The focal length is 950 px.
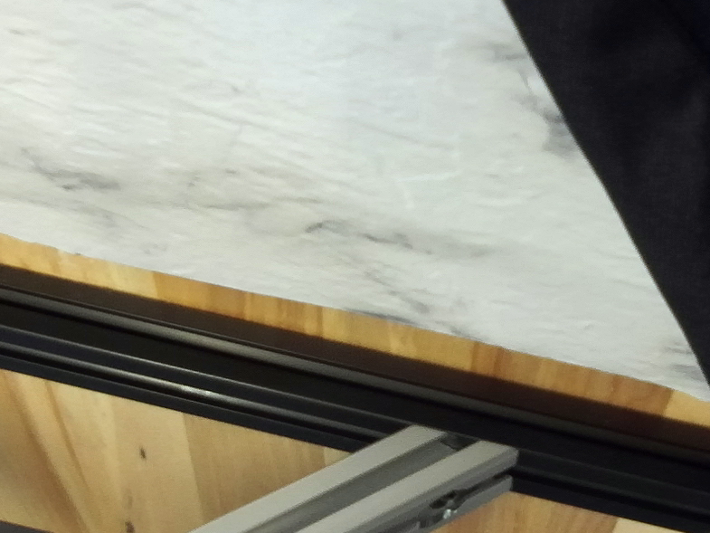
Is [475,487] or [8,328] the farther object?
[8,328]

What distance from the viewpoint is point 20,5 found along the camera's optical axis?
19.5 centimetres

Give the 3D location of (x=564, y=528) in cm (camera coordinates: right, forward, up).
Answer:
(6.5, 28.6, -8.1)

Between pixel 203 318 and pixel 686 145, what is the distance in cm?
14.5

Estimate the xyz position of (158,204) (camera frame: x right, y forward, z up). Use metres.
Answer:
(-0.044, 0.225, 0.014)

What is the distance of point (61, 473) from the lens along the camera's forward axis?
0.352 metres

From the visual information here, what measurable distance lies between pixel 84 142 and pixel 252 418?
82 mm

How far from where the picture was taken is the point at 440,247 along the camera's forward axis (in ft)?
0.682

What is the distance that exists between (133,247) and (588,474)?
125 mm

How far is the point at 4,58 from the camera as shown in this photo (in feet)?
0.678

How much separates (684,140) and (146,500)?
25.4cm

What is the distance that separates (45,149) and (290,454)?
0.409 ft

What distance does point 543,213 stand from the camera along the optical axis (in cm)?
19.2

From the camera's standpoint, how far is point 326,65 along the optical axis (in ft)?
0.600

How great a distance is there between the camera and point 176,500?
342 mm

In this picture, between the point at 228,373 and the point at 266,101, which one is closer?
the point at 266,101

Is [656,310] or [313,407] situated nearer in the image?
[656,310]

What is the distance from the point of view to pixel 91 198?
0.755 ft

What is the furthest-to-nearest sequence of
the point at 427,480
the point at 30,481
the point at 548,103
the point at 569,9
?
the point at 30,481, the point at 427,480, the point at 548,103, the point at 569,9

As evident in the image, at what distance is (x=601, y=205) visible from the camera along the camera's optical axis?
7.33 inches

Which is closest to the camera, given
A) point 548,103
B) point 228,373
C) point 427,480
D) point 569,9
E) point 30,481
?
point 569,9

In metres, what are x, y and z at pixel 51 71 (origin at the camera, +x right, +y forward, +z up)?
(-0.061, 0.205, 0.039)

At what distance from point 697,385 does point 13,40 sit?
6.49 inches
